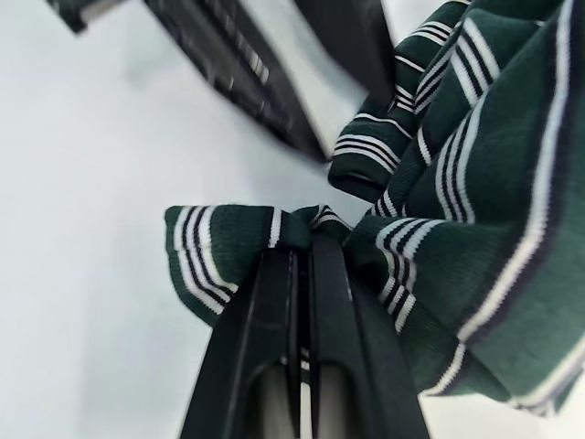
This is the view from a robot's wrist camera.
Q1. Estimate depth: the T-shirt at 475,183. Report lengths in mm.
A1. 65 millimetres

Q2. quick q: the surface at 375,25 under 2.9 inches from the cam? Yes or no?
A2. no

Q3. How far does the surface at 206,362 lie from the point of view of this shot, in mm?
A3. 54 millimetres

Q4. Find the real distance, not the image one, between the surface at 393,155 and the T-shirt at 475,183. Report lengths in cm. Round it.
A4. 5 centimetres

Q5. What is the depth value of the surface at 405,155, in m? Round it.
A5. 0.11 metres

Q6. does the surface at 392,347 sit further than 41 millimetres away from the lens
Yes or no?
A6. yes

